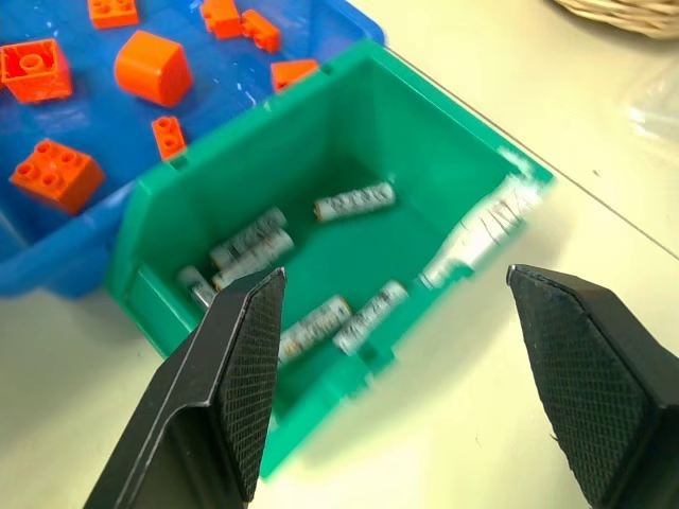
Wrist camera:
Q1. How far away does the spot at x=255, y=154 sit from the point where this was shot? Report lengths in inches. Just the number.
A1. 7.9

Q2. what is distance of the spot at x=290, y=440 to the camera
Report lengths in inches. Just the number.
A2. 5.9

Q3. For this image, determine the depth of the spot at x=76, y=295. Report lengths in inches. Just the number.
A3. 8.1

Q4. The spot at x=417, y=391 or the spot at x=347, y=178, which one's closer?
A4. spot at x=417, y=391

